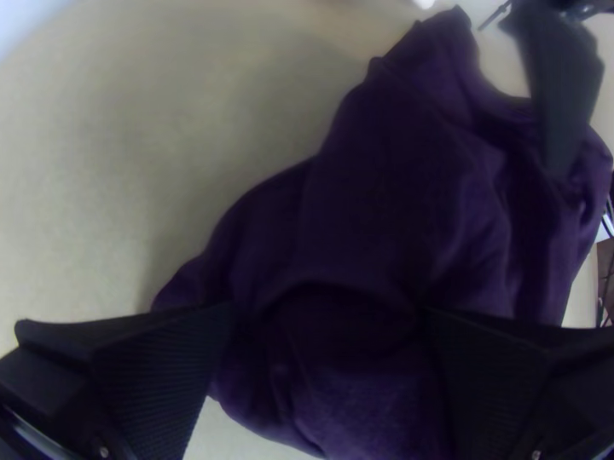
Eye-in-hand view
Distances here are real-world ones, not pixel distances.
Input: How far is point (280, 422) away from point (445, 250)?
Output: 8.8 cm
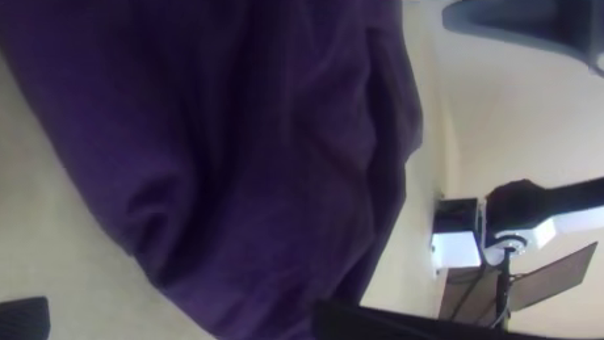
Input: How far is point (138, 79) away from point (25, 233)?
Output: 5.8 cm
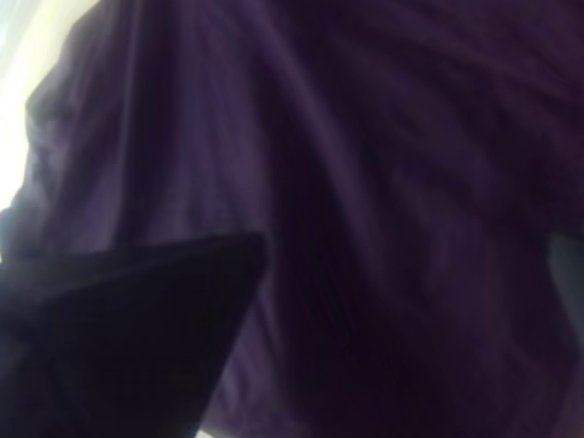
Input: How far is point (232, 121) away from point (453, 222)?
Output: 12.9 cm
